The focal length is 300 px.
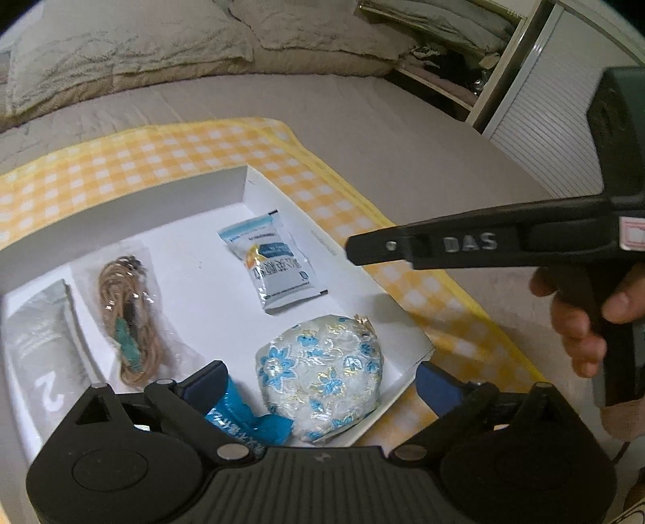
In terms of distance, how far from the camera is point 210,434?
0.067m

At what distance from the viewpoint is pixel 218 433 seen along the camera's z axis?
0.068 m

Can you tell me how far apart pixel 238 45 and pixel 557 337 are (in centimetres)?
102.9

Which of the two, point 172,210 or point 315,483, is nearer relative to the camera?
point 315,483

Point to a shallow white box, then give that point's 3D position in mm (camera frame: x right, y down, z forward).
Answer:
(242, 190), at (-91, -120, 325)

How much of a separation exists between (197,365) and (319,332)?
0.307 feet

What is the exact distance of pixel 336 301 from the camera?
0.285 meters

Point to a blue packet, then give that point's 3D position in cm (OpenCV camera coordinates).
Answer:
(246, 419), at (-4.7, 7.8, 17.2)

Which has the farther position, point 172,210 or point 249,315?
point 172,210

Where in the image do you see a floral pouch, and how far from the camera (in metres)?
(323, 371), 0.195 metres

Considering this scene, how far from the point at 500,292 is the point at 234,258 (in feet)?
1.214

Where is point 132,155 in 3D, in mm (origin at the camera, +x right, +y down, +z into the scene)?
(-270, -197, 333)

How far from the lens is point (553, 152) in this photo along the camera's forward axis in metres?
0.823

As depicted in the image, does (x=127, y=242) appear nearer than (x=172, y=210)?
Yes

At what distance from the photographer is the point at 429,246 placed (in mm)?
113

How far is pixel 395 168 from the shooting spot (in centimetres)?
53.5

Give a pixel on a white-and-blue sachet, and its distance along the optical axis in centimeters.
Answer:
(278,266), 26.5 centimeters

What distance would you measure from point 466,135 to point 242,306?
1084mm

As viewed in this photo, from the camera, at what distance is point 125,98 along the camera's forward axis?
0.456 meters

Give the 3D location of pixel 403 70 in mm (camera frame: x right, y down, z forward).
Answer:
(383, -1048, 1086)

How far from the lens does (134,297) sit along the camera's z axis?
0.674ft
